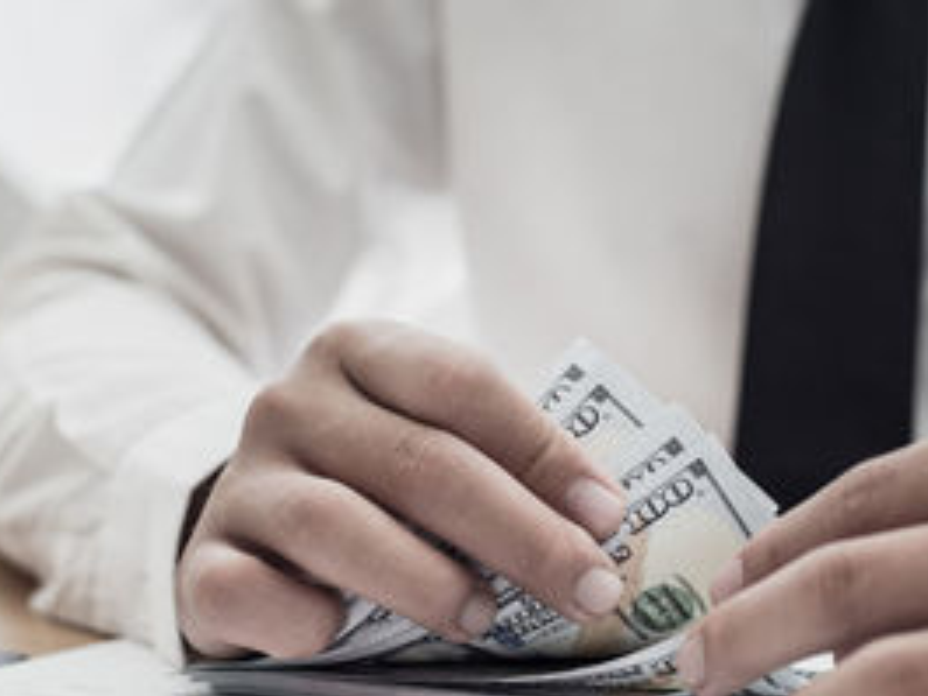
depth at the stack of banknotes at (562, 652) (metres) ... 0.695
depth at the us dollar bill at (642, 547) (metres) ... 0.668
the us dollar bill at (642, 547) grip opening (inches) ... 2.7
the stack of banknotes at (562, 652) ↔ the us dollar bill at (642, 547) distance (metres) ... 0.045
